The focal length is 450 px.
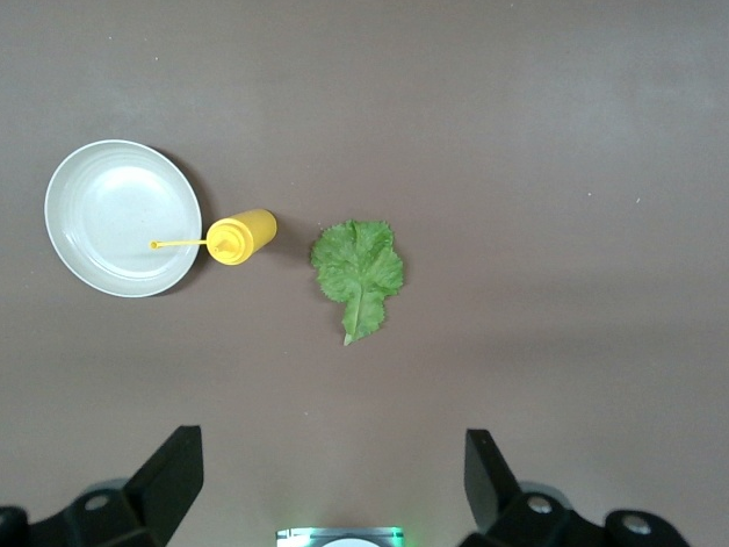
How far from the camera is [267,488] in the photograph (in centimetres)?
67.4

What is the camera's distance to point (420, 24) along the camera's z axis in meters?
0.54

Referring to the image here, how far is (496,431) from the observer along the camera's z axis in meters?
0.65

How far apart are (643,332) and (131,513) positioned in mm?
677

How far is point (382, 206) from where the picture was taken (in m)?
0.58

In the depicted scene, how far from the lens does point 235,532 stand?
0.69 metres

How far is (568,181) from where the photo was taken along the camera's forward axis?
0.57 meters

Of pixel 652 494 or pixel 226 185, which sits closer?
pixel 226 185

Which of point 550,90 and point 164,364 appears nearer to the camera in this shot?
point 550,90

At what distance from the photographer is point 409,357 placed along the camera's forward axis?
2.060 ft

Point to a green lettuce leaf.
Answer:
[359, 265]

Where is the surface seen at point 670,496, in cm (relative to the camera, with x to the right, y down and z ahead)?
(46.5, 33.9, 67.2)

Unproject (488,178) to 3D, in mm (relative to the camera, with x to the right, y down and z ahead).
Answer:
(158, -122, 575)

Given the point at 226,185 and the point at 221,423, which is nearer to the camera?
the point at 226,185

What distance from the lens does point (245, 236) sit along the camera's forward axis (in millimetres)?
444

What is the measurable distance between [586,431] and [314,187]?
0.52 m

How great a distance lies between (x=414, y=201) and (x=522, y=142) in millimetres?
154

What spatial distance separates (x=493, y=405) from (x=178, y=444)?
580 mm
